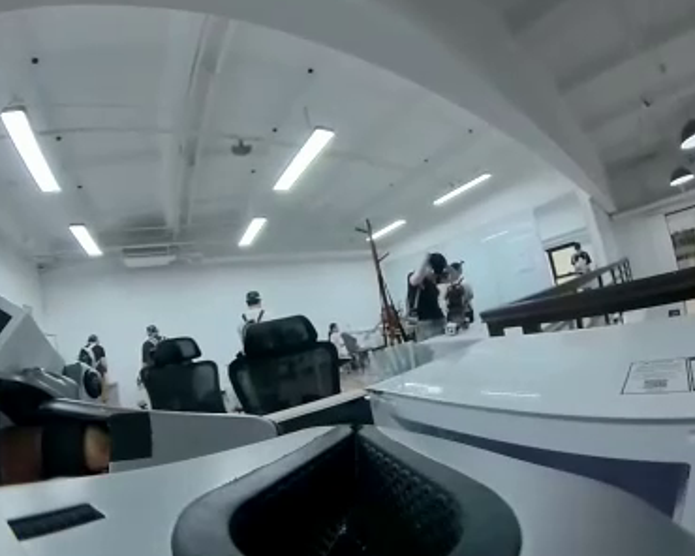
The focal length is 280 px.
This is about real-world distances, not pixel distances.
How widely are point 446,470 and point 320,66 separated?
334.4 centimetres

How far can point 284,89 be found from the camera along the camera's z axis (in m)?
2.75

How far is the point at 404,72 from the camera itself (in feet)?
3.99

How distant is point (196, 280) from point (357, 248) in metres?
3.18

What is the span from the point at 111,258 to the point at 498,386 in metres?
6.23

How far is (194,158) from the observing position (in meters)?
3.27

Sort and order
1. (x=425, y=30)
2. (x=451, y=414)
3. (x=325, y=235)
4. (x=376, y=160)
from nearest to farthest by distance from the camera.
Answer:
(x=451, y=414), (x=425, y=30), (x=376, y=160), (x=325, y=235)

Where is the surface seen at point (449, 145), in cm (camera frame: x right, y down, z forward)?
(154.0, -203.9, 398.3)

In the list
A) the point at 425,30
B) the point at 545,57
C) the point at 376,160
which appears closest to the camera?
the point at 425,30

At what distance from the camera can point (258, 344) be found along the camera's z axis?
1253mm

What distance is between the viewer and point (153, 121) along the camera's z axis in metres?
2.45

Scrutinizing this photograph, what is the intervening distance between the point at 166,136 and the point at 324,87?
1.82m

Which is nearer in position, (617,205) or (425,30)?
(425,30)

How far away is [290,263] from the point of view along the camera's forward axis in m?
5.59

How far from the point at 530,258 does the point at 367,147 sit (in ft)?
10.41

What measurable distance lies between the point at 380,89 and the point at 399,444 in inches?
143.14

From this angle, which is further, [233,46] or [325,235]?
[325,235]

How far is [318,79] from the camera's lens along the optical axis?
270.9 centimetres

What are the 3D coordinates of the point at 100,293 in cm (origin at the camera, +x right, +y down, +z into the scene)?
(-447.3, 24.8, 428.8)

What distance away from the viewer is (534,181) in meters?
4.14

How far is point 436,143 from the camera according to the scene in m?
3.94

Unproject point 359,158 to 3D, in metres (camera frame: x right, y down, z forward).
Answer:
(0.167, -1.752, 4.013)

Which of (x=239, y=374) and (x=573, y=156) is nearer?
(x=239, y=374)
